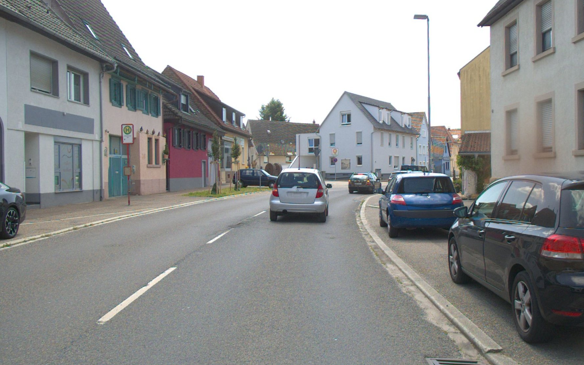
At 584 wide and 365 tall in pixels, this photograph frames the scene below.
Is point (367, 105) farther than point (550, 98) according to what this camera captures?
Yes

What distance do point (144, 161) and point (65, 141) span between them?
8.29 m

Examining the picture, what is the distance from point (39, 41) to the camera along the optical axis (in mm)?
19194

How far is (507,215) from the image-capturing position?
553cm

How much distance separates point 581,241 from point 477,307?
197 centimetres

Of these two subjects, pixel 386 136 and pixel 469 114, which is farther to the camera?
pixel 386 136

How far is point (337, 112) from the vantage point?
72.5 meters

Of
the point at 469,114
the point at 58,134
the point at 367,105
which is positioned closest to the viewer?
the point at 58,134

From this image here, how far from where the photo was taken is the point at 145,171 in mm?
29411

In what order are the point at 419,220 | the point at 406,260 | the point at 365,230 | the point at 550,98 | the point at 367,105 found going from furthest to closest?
the point at 367,105 > the point at 550,98 > the point at 365,230 > the point at 419,220 > the point at 406,260

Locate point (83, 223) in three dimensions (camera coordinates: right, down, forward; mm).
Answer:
(-5758, 1066, 14852)

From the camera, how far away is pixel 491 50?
20513mm

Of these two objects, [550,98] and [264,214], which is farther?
[264,214]

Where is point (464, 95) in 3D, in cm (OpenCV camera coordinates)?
(998, -478, 3056)

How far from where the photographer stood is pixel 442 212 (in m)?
11.5

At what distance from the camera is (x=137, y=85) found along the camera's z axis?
28.8 metres

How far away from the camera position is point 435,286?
7145mm

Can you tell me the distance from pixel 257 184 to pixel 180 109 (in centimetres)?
829

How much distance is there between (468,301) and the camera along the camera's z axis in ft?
20.5

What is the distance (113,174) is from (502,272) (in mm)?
23708

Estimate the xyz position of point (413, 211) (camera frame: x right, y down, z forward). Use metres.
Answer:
(2.73, 0.61, 11.87)

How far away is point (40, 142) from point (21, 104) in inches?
65.8

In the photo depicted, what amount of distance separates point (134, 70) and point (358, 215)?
14.8 m
